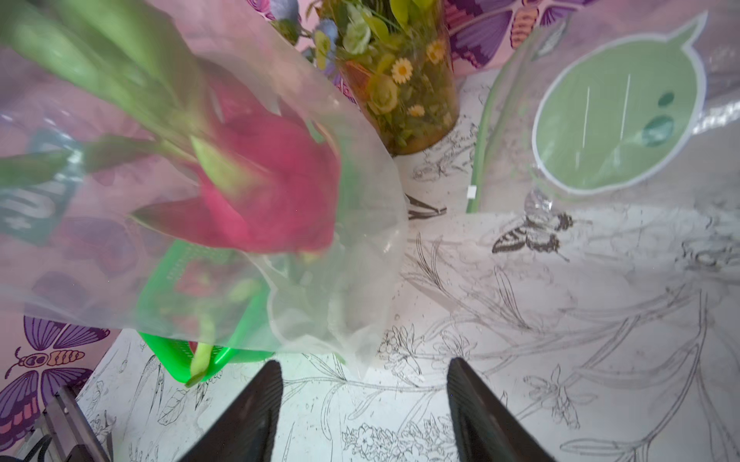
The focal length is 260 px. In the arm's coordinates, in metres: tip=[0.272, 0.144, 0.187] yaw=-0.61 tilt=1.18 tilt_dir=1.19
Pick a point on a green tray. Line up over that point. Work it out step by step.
Green tray: pixel (173, 352)
Where the gripper would land: (466, 415)
Offset right in the picture ≈ -0.300 m
Offset up in the picture ≈ 0.056 m
Picture right, in the arm's axes = (cos(yaw), sin(yaw)) = (cos(-0.61), sin(-0.61)) = (0.820, -0.573)
Picture up, in the arm's axes = (-sin(yaw), cos(yaw)) = (0.573, 0.820)
Move = offset right × picture right + offset up × picture up = -0.300 × (0.820, -0.573) + 0.056 × (0.573, 0.820) = (-0.214, 0.218) m
Goal = tip + move = (0.272, 0.144) + (-0.214, 0.218) = (0.058, 0.362) m
Distance to move = √((-0.214)² + 0.218²) = 0.305 m
Lined up before moving (within 0.02 m)? 0.305 ≥ 0.02, so no
